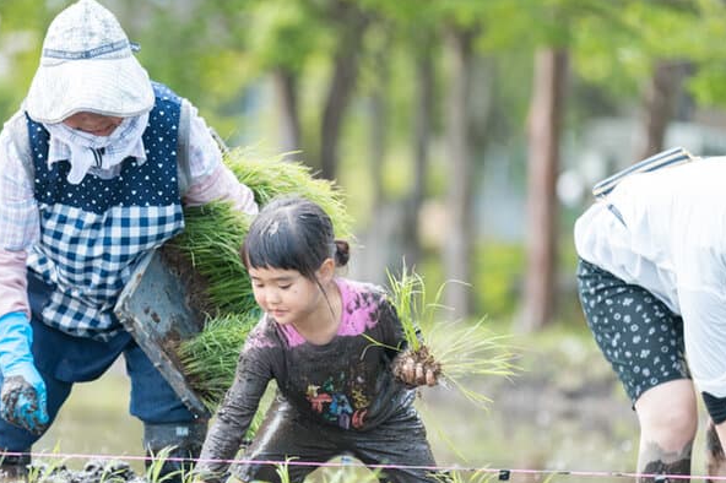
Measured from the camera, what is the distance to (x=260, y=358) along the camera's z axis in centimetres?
1053

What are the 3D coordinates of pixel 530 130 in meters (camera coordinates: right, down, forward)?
(1.91, -1.27, 37.68)

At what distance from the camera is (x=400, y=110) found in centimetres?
6364

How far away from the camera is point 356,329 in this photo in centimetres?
1056

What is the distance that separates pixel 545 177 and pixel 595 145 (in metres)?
32.8

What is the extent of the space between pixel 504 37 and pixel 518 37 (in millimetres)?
293

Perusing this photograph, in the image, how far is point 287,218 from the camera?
10106 millimetres

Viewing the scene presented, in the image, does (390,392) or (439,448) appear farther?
(439,448)

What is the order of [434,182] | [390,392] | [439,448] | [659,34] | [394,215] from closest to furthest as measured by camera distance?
[390,392] → [439,448] → [659,34] → [394,215] → [434,182]

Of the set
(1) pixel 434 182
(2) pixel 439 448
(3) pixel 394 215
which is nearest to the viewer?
(2) pixel 439 448

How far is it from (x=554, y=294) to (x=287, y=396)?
87.2 feet

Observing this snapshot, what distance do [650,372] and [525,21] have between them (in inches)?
810

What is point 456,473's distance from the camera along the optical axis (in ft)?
37.4

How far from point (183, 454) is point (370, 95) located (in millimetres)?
34624

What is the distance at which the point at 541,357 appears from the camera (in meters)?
31.9

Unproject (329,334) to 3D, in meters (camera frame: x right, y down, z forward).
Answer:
(-0.11, 0.30, 10.50)

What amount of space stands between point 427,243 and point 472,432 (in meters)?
40.3

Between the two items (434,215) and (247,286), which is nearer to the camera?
(247,286)

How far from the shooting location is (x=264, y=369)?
34.6 ft

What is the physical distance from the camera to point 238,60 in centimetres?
4804

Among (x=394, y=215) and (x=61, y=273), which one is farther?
(x=394, y=215)

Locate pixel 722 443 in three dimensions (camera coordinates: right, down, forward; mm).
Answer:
(1161, 651, 10616)

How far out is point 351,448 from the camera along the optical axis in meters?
11.1
